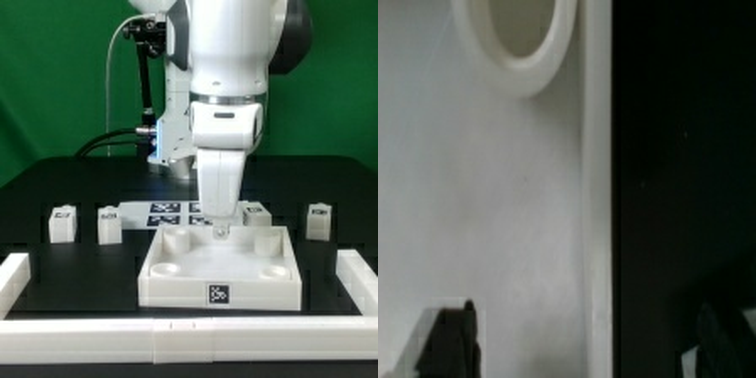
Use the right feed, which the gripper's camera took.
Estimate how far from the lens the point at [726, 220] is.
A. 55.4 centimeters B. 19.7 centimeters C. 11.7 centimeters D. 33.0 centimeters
C. 11.7 centimeters
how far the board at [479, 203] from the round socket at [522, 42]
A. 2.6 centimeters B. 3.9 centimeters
B. 3.9 centimeters
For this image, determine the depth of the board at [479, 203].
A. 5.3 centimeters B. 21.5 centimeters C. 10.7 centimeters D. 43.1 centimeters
C. 10.7 centimeters
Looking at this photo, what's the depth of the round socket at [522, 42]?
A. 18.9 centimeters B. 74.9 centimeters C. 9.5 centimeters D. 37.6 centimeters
C. 9.5 centimeters
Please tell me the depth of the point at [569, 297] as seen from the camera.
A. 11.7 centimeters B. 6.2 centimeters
A. 11.7 centimeters
